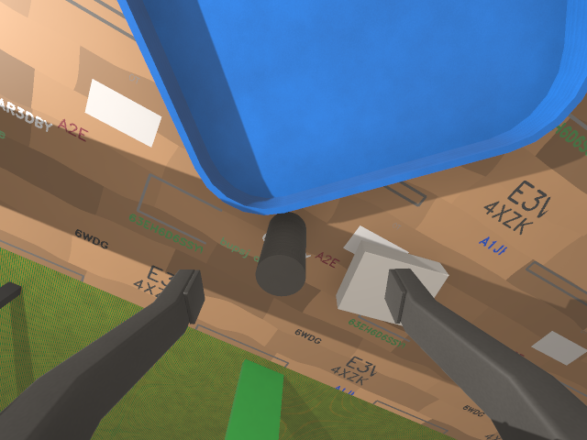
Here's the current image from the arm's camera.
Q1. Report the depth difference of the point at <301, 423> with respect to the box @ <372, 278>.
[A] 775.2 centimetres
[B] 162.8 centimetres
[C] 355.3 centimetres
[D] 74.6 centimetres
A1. [B]

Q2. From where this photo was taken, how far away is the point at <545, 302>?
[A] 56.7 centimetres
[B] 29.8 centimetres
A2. [B]

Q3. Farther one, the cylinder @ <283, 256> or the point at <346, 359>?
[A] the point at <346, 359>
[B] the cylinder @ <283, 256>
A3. [A]

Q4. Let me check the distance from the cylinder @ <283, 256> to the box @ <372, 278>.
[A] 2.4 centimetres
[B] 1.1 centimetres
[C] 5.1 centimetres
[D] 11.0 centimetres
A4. [D]

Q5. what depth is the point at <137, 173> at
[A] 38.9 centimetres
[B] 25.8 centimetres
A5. [B]

